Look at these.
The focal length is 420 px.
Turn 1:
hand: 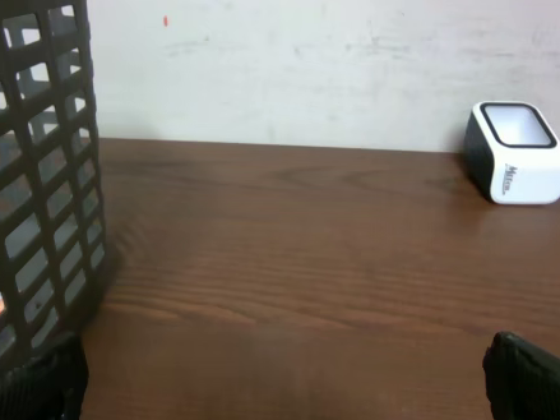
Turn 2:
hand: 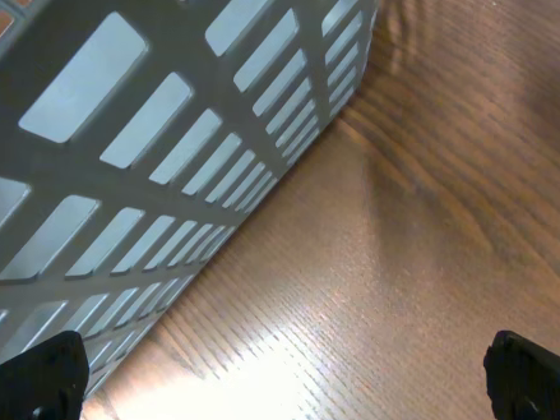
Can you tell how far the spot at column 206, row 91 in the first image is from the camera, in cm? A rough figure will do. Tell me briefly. Depth: 58 centimeters.
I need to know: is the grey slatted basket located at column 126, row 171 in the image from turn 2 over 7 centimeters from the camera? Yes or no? Yes.
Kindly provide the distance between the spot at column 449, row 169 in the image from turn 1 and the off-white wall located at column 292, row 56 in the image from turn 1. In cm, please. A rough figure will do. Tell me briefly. Estimated: 26 centimeters.
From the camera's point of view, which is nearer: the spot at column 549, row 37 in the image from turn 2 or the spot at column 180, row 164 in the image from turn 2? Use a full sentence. The closer one is the spot at column 180, row 164 in the image from turn 2.
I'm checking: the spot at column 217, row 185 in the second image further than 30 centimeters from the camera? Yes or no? No.
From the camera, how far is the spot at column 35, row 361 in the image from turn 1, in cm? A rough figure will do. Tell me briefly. Approximately 8 centimeters.
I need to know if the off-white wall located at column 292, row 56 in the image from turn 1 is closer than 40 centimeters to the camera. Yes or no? No.
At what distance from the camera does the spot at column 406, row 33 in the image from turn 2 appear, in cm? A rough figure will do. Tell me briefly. Approximately 28 centimeters.
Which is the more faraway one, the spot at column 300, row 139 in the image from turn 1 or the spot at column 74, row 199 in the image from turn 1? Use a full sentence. The spot at column 300, row 139 in the image from turn 1 is the more distant one.
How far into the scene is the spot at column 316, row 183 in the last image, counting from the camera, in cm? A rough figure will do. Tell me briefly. Somewhere near 28 centimeters.
